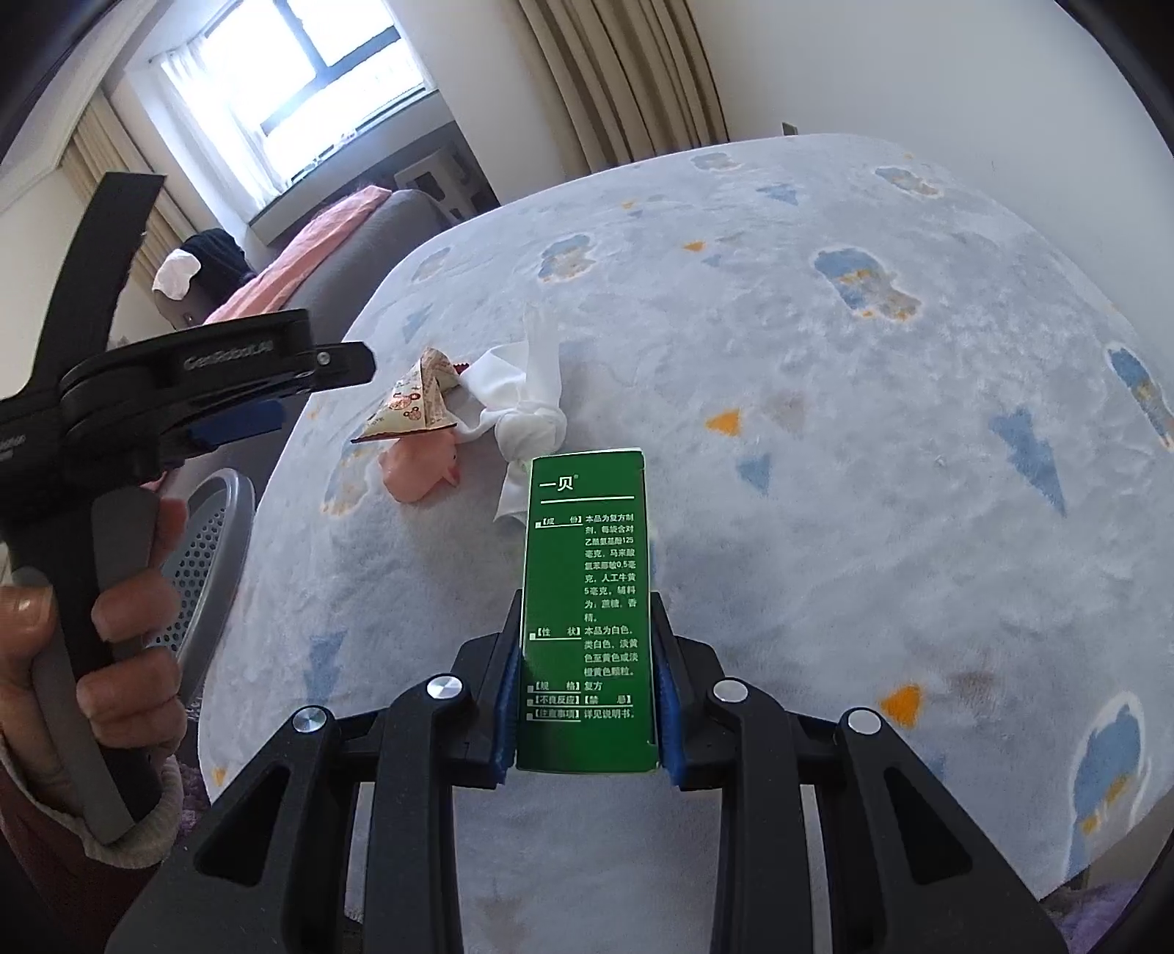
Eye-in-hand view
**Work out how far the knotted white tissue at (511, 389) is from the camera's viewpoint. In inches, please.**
Around 8.4 in.

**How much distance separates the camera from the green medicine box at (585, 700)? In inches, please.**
The green medicine box at (585, 700) sits about 3.4 in away.

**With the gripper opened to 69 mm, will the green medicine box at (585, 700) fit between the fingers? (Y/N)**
Y.

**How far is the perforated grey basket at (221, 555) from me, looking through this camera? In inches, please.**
It's 9.8 in away.

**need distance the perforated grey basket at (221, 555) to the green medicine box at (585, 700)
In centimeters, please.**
Roughly 31.6 cm in a straight line.

